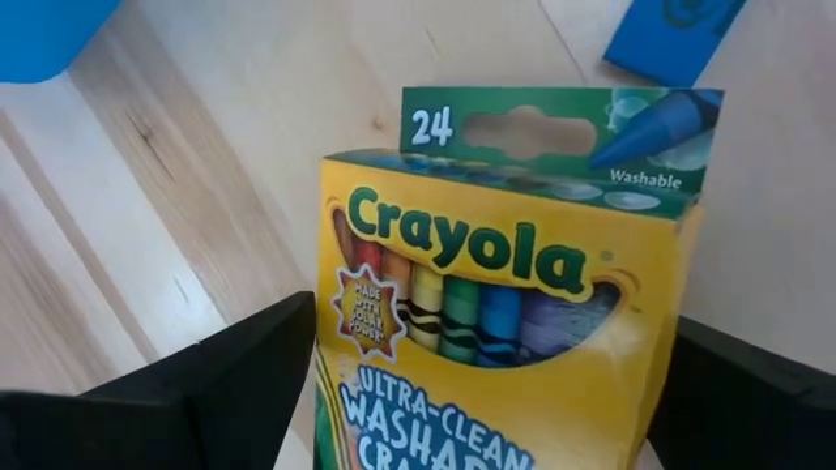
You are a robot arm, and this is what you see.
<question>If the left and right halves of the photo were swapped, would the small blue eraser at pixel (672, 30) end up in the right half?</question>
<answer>no</answer>
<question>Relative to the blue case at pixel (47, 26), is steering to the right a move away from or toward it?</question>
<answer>away from</answer>
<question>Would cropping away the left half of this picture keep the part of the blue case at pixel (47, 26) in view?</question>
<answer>no</answer>
